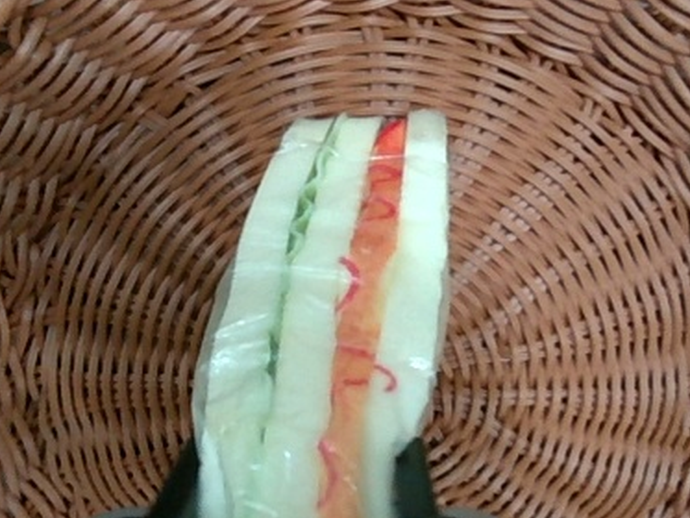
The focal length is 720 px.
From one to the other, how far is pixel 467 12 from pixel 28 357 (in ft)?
0.57

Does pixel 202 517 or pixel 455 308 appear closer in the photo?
pixel 202 517

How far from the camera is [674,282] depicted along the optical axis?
223 mm

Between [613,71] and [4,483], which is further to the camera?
[4,483]

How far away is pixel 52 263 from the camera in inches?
8.87

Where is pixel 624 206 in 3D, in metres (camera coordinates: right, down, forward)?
(0.087, -0.016, 0.221)

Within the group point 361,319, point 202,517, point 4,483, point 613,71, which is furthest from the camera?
point 4,483

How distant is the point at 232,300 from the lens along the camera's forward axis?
0.585 feet

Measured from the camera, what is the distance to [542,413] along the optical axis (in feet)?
0.76

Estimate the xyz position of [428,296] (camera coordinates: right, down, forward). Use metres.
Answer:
(0.021, 0.009, 0.181)

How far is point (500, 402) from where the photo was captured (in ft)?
0.76

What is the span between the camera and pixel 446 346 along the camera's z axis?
229 millimetres

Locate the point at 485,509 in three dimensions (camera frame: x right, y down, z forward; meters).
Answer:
(0.046, 0.082, 0.235)

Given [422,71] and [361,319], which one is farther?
[422,71]

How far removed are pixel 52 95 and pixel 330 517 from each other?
0.435ft

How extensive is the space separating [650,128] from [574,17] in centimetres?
4.3

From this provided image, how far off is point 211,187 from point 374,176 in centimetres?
5.4

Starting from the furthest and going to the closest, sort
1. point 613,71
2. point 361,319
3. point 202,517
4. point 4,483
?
1. point 4,483
2. point 613,71
3. point 361,319
4. point 202,517

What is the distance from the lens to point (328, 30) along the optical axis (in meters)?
0.21

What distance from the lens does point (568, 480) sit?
0.772ft

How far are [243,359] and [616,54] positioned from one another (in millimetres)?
133

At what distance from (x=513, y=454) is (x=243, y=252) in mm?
113

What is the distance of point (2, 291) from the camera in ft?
0.73
